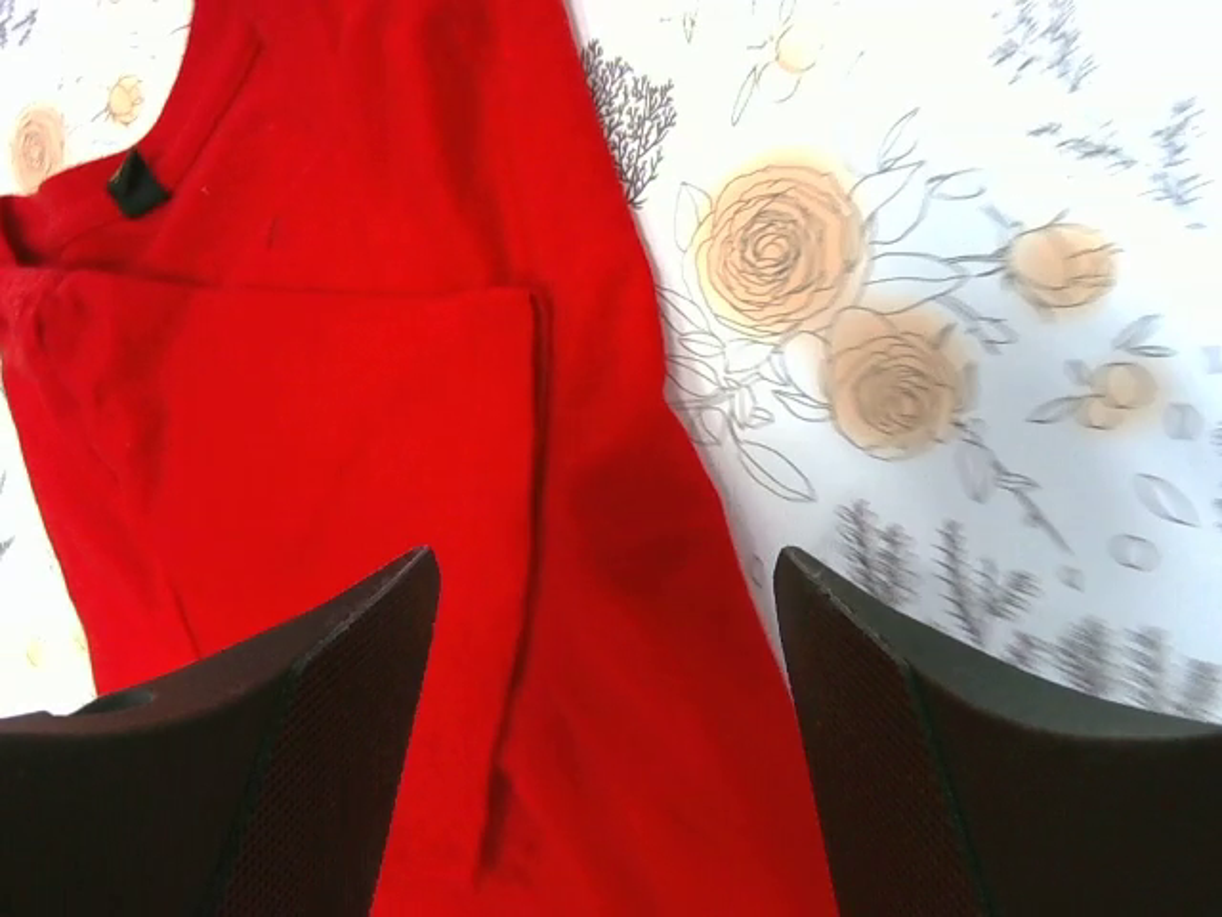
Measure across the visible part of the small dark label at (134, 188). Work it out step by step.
Physical size ≈ 1.6 cm
Edge pixels: (119, 168), (151, 209)
Size in pixels = √((151 − 119)² + (209 − 168)²) = 52 px
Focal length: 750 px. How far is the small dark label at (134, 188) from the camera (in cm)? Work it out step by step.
Distance from the camera = focal length × physical size / size in pixels = 750 × 1.6 / 52 = 23.1 cm
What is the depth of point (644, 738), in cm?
18.5
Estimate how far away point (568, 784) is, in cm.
19.4
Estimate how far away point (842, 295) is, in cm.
16.3
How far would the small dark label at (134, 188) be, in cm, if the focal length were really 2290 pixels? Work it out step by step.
Distance from the camera = focal length × physical size / size in pixels = 2290 × 1.6 / 52 = 70.5 cm
